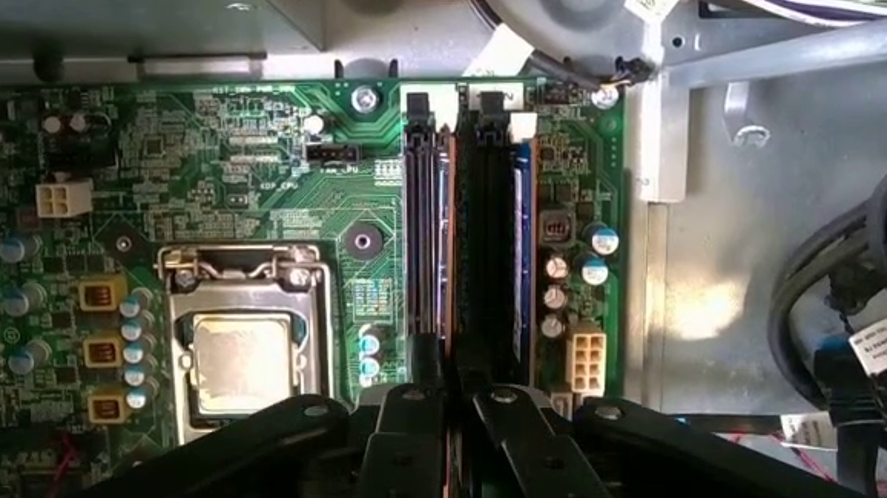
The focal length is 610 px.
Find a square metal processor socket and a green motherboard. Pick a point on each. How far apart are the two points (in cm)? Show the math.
Square metal processor socket: at (244, 348), depth ≈ 18.8 cm
Green motherboard: at (145, 262), depth ≈ 19.0 cm
Gap in the image plane ≈ 4.1 cm
Depth gap = 19.0 - 18.8 = 0.2 cm
Total distance = √(gap in the image plane² + depth gap²) = √(4.1² + 0.2²) = 4.1 cm
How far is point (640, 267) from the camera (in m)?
0.201
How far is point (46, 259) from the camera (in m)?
0.190
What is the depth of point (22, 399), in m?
0.196
